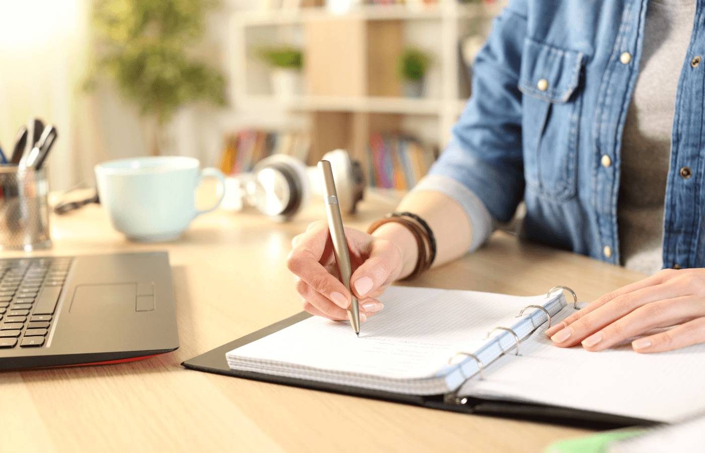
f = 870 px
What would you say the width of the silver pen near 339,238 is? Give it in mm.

approx. 9 mm

